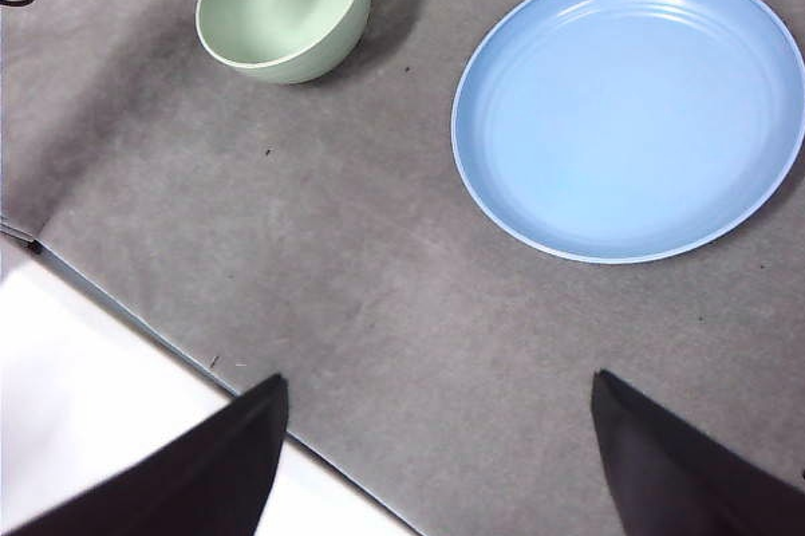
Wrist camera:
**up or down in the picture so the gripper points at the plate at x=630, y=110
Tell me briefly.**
Up, as the camera sees it.

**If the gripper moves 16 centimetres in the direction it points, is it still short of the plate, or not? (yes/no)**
Yes

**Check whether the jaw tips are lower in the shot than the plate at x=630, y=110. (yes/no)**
Yes.

